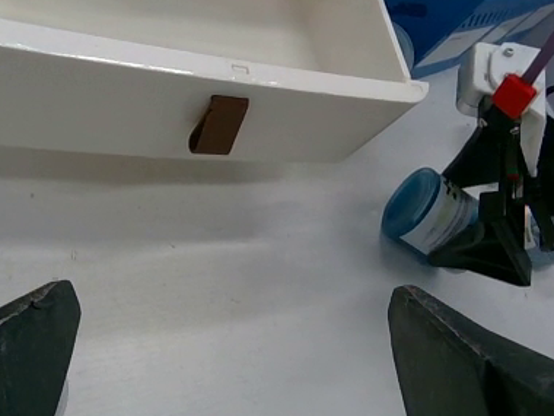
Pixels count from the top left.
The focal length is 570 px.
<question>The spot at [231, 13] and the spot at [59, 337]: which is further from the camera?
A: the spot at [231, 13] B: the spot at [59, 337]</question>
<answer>A</answer>
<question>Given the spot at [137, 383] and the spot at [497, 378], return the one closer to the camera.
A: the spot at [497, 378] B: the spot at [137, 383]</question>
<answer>A</answer>
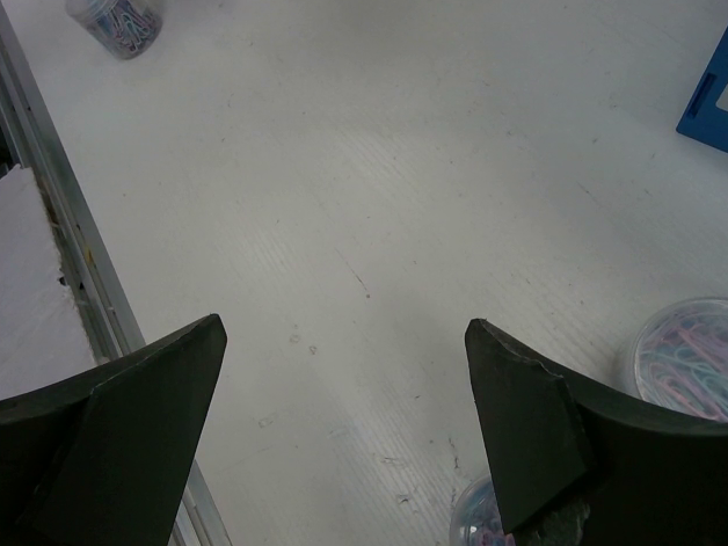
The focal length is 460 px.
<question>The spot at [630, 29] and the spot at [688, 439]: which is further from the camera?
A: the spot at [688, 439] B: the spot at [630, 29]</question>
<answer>B</answer>
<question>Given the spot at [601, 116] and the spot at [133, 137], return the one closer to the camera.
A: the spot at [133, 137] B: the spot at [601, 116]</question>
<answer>B</answer>
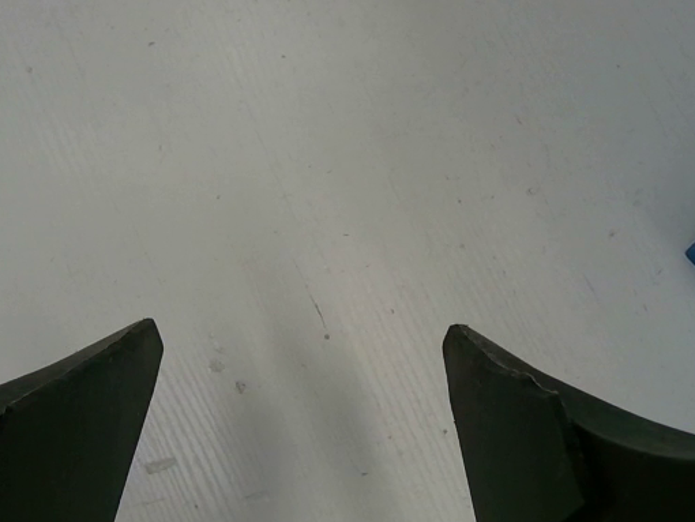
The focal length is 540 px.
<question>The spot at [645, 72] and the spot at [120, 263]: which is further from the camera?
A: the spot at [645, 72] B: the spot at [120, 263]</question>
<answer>A</answer>
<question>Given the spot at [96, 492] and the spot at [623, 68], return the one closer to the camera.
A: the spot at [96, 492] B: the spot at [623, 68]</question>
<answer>A</answer>
